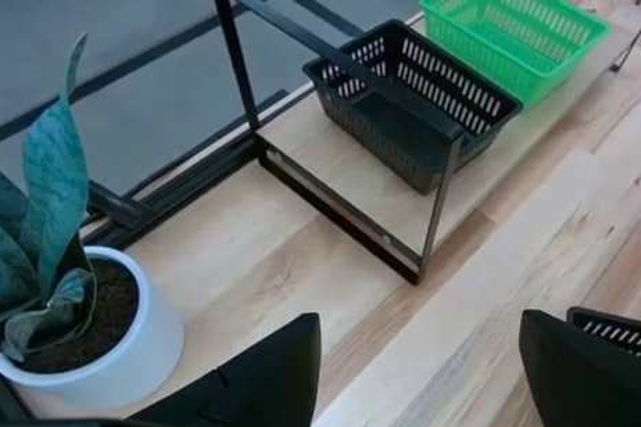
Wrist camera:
Question: After going 30cm forward, am I still short of the potted plant? Answer yes or no.
Answer: No.

Question: From this vantage point, how far off is the white pot at (122, 376)?
Answer: Approximately 29.4cm.

Question: If you want to line up with the potted plant, is it a left or a right move?
Answer: The potted plant? left.

Question: Which way, and how far, should the hand shift sideways to be centered on the white pot at (122, 376)?
Answer: That's 17.9cm left.

Question: Relative to the claw's center line in the wrist camera, how far up or down is the white pot at (122, 376)?
Answer: Estimate: 12.0cm down.

